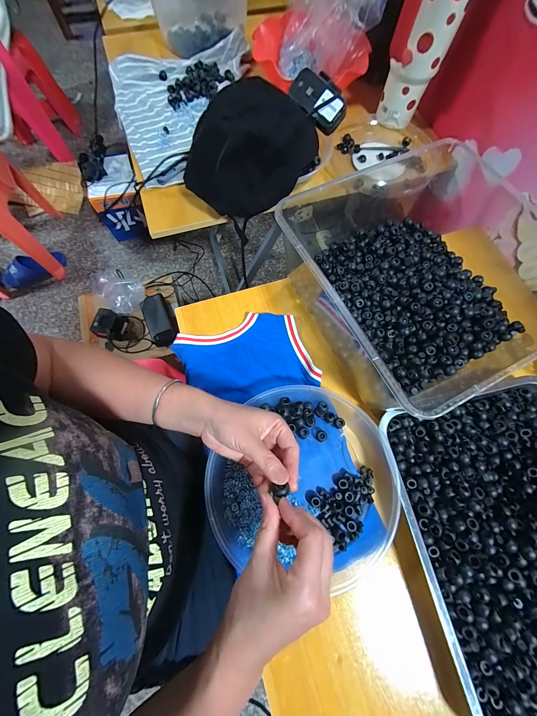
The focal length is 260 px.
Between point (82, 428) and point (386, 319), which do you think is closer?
point (82, 428)

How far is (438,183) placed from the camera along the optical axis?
612 millimetres

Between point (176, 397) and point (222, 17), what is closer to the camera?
point (176, 397)

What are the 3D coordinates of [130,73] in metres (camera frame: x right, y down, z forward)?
(-0.323, -0.664, 0.616)

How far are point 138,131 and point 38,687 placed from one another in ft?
2.555

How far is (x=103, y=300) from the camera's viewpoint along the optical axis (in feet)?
2.653

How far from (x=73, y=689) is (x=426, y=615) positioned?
35.2 cm

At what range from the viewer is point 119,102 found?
1.892ft

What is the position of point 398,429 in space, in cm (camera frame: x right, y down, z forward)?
(17.5, 9.6, 35.4)

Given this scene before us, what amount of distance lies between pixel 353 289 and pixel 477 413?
0.251m

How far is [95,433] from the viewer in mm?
220

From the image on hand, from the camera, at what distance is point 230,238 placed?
46.05 inches

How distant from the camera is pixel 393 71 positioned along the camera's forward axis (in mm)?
531

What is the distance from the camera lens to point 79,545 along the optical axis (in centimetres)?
18.3

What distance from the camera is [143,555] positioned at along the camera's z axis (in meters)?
0.216

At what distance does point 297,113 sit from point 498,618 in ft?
2.354

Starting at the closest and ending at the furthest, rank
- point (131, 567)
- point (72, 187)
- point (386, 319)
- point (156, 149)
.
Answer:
1. point (131, 567)
2. point (386, 319)
3. point (156, 149)
4. point (72, 187)

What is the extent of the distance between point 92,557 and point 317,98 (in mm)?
710

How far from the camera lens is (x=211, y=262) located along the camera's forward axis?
1100 millimetres

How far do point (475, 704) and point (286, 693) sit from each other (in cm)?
19.2

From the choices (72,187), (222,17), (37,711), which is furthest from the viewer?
(72,187)

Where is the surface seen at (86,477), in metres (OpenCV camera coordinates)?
(-0.134, 0.088, 0.194)

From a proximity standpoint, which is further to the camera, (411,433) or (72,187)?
(72,187)
